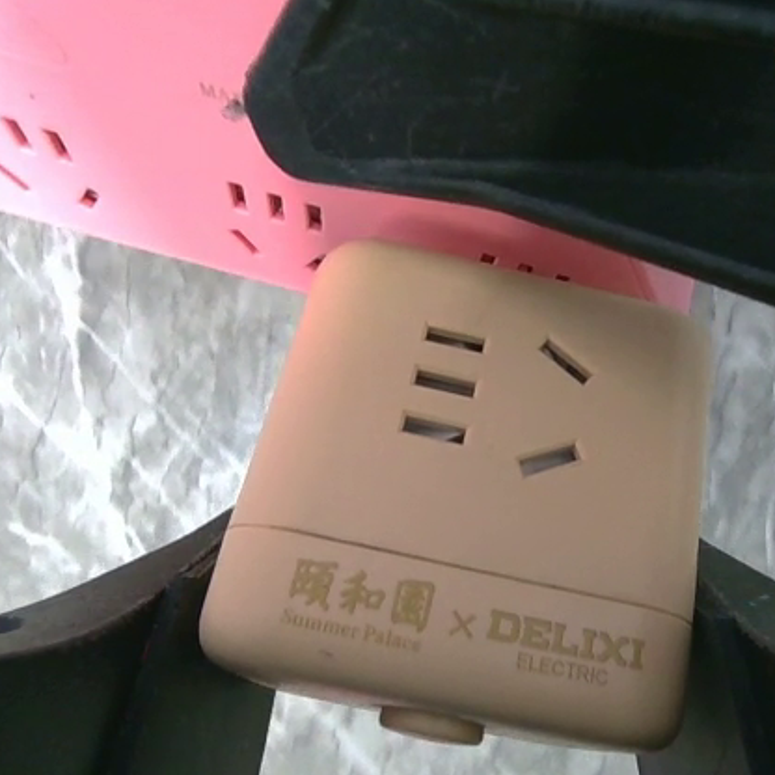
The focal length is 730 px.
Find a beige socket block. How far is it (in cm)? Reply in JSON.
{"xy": [459, 554], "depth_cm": 8.9}
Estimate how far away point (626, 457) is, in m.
0.097
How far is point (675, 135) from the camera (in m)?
0.070
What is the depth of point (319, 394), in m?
0.097
